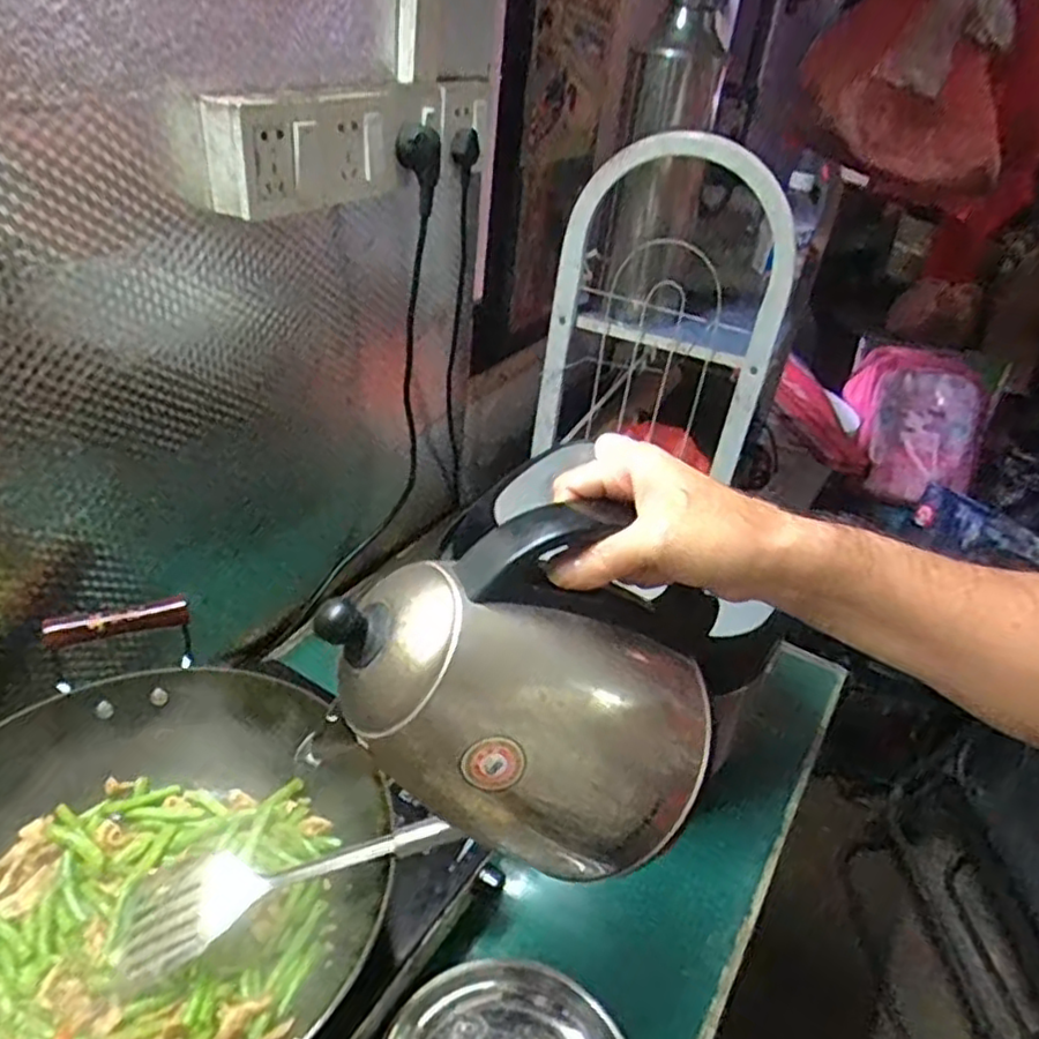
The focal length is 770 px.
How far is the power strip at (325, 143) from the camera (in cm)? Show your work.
Edge pixels: (204, 155), (486, 135)
Actual size: about 26.8 cm
Size in pixels = sqrt((486 - 204)^2 + (155 - 135)^2) = 283 px
Depth = focal length * actual size / size in pixels = 770 * 26.8 / 283 = 72.9 cm
